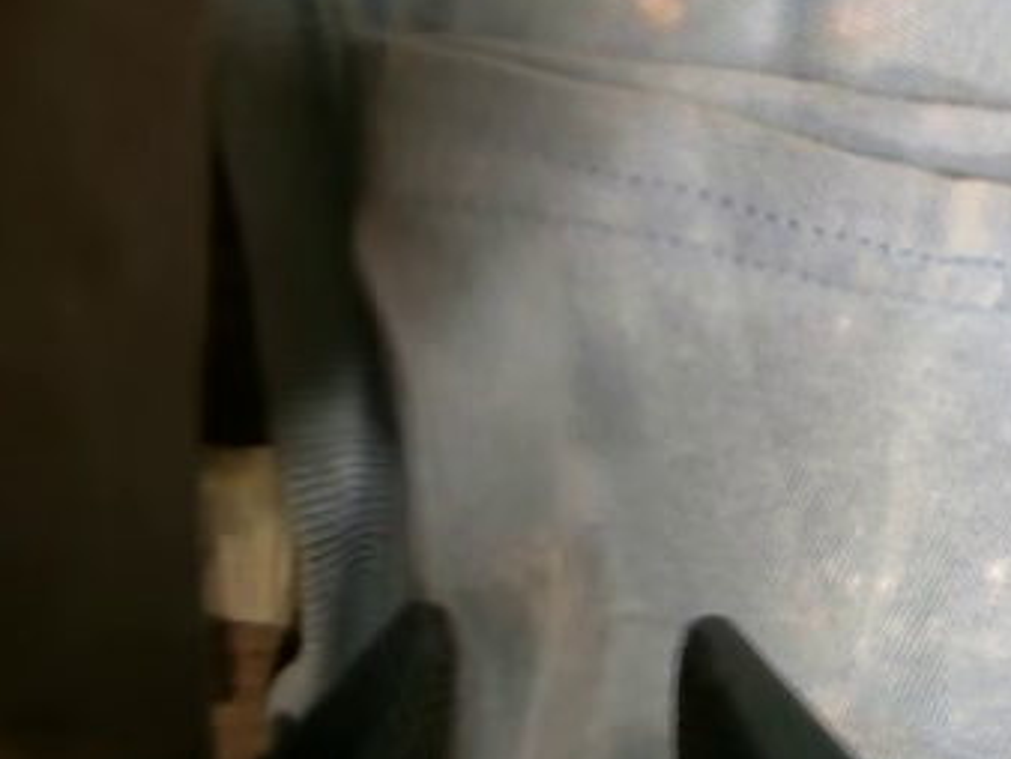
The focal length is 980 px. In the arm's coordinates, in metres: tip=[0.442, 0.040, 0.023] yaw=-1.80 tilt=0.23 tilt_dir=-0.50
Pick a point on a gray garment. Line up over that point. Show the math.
Gray garment: at (943, 213)
Spot straight below the gripper: (553, 537)
Gap right in the picture: about 0.045 m
Gap up in the picture: about 0.040 m
Picture right, in the arm's axes = (cos(yaw), sin(yaw)) = (cos(-1.80), sin(-1.80)) = (-0.227, -0.974)
Picture up, in the arm's axes = (-sin(yaw), cos(yaw)) = (0.974, -0.227)
Move = gap right * picture right + gap up * picture up = 0.045 * (-0.227, -0.974) + 0.040 * (0.974, -0.227) = (0.029, -0.053) m
New position = tip + move = (0.442, 0.040) + (0.029, -0.053) = (0.471, -0.013) m
Length of the move = sqrt(0.029^2 + (-0.053)^2) = 0.060 m
Lined up before moving (within 0.02 m)? 0.060 >= 0.02, so no
